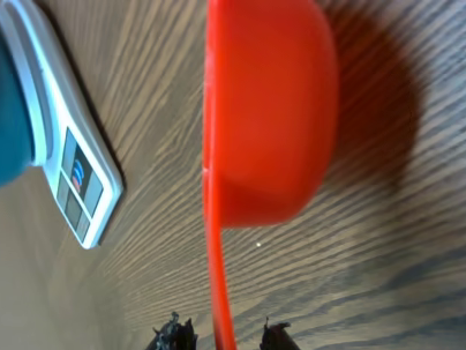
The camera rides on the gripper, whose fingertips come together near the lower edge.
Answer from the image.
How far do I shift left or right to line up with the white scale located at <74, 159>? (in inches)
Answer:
Something like 4.8 in to the left.
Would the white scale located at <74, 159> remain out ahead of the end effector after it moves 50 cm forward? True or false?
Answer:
false
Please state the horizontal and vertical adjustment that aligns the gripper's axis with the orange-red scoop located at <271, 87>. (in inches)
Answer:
Move 0.4 in to the right and 2.4 in up.
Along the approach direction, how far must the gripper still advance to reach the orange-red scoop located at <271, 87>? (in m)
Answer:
Approximately 0.016 m.
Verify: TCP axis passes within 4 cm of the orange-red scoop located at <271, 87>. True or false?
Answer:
false
